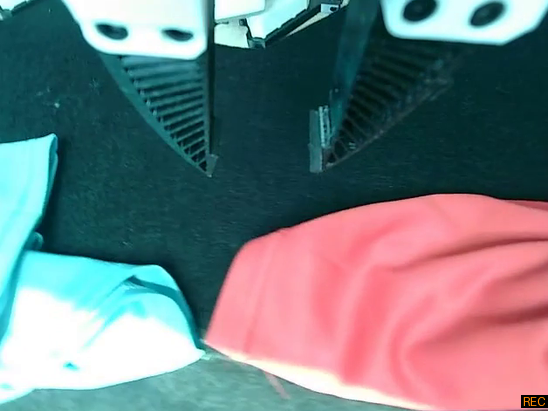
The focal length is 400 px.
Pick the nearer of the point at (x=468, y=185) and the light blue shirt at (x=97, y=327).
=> the light blue shirt at (x=97, y=327)
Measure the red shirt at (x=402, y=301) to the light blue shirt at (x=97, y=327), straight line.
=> 141 millimetres
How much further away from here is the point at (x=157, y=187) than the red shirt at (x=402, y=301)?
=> 55 millimetres
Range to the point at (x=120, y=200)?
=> 224 millimetres
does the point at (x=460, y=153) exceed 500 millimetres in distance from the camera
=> no
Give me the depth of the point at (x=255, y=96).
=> 256 millimetres
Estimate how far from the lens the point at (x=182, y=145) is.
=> 116 millimetres
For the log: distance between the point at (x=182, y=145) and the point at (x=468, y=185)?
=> 167 millimetres
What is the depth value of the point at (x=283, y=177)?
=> 224 millimetres
